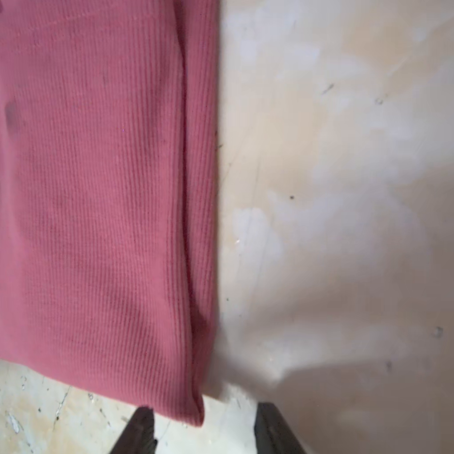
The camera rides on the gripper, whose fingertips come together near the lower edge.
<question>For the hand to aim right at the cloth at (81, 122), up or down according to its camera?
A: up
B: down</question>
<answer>A</answer>
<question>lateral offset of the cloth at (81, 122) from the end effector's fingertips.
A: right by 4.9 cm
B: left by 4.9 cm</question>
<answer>B</answer>
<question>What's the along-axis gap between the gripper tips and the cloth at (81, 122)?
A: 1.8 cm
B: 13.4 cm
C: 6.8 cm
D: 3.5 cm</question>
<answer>C</answer>
